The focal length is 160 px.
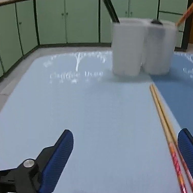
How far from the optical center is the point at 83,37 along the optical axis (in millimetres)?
2016

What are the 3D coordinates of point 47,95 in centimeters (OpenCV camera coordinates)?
(-10.1, -0.1, 31.0)

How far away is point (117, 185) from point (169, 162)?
0.073 metres

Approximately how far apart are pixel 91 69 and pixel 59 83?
91 mm

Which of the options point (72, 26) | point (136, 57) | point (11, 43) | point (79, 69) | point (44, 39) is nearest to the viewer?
point (136, 57)

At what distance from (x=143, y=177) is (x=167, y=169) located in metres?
0.033

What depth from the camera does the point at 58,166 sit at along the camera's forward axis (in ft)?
0.293

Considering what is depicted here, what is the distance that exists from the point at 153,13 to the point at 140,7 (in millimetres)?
181

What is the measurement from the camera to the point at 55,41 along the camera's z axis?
2122 mm

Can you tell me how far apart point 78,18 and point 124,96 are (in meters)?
1.896

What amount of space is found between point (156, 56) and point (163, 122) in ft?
0.554

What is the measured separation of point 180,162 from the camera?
169 mm

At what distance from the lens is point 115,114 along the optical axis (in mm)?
259

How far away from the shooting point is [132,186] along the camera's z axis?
0.511 feet

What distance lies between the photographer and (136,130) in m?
0.225

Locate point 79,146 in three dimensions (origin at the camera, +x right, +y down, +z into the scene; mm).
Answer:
(-25, 68, 211)

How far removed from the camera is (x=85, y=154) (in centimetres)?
19.8

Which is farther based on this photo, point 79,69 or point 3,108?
point 79,69

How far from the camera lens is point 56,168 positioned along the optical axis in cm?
8.6

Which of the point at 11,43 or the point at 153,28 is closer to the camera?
the point at 153,28

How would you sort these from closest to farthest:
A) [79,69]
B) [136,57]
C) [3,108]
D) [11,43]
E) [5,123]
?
[5,123]
[3,108]
[136,57]
[79,69]
[11,43]

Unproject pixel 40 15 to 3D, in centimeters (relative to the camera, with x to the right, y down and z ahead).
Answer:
(-83.9, -111.2, 191.1)

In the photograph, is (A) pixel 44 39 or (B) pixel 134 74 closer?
(B) pixel 134 74
